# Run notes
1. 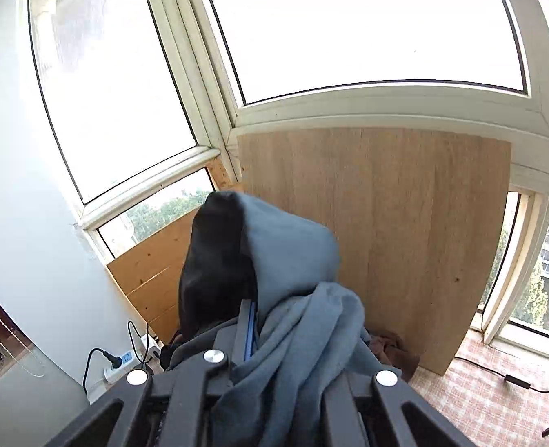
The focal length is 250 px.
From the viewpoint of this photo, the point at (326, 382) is 2.4 inches away.
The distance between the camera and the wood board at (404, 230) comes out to 13.4 inches.
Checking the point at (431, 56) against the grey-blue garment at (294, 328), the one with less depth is the grey-blue garment at (294, 328).
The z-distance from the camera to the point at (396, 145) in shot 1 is 12.2 inches.
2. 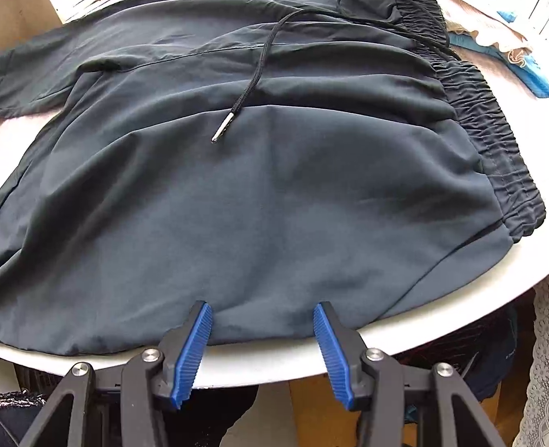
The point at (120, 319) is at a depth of 5.1 inches.
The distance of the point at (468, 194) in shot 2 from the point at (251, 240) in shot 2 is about 6.1 inches.
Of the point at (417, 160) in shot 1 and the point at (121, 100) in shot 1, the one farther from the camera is the point at (121, 100) in shot 1.
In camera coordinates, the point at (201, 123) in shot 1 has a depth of 24.6 inches.
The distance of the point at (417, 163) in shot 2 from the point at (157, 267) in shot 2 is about 7.0 inches.
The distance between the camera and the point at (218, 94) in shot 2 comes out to 6.4 inches.
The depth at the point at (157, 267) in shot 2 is 5.4 inches.
